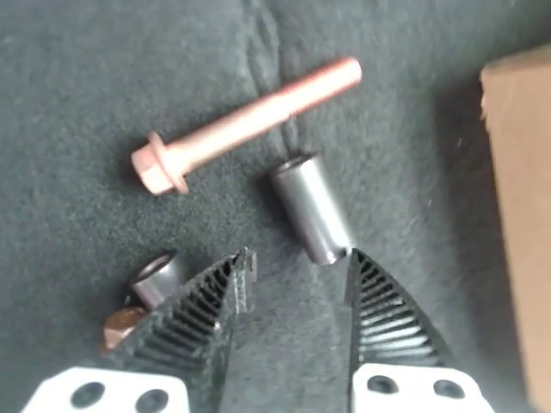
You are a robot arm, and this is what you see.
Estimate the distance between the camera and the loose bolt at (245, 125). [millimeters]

Approximately 114 mm.

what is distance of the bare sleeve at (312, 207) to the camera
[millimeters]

Approximately 122 mm.

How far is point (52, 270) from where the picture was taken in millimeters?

Approximately 123 mm.

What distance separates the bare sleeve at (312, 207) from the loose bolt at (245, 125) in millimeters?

Approximately 32 mm.

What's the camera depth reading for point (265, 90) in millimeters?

Approximately 120 mm.

